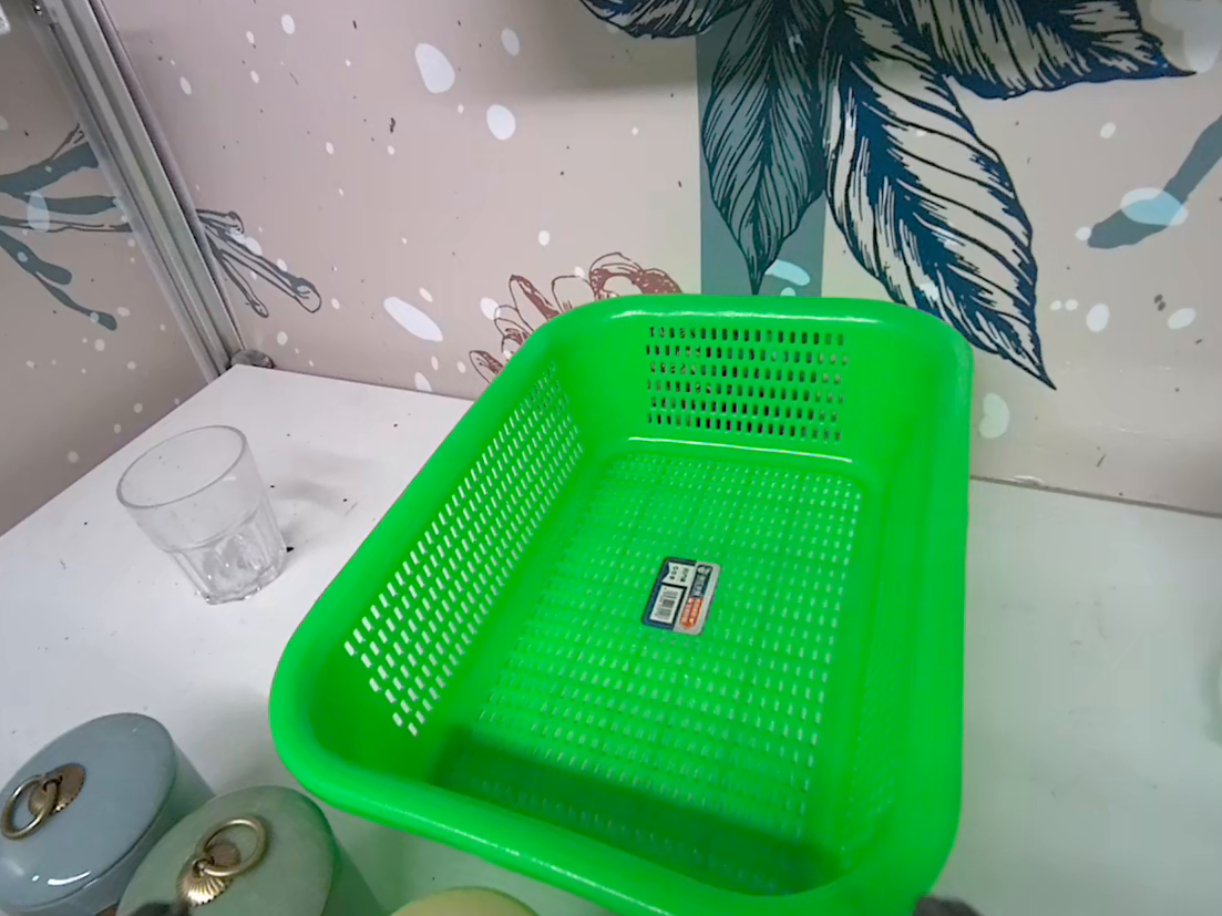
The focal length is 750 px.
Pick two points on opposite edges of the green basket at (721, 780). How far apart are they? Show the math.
Physical size ≈ 26.9 cm
Edges: (307, 616), (962, 633)
Size in the image = √((962 − 307)² + (633 − 616)²) = 655 px
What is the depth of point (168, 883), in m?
0.262
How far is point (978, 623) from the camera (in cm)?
39.5
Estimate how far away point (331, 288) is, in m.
0.725
